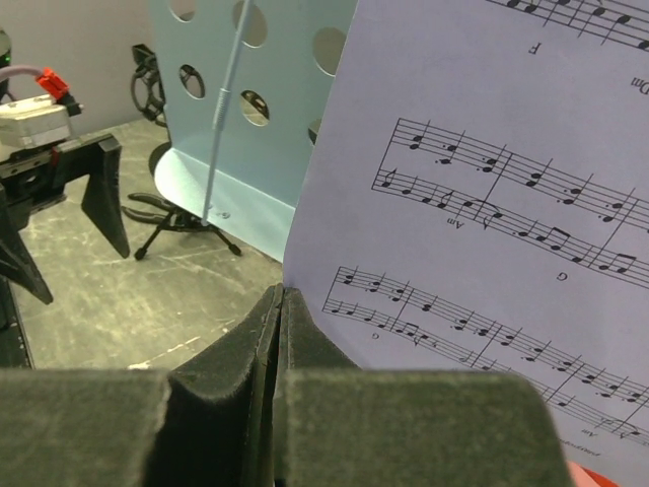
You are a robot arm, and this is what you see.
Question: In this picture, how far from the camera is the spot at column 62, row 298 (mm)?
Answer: 648 mm

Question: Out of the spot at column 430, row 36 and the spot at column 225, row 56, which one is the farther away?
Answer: the spot at column 225, row 56

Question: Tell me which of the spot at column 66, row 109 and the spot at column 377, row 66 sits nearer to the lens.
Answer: the spot at column 377, row 66

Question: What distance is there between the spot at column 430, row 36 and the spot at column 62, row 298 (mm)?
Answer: 701 mm

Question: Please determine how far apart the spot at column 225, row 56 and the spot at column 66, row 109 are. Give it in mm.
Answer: 194 mm

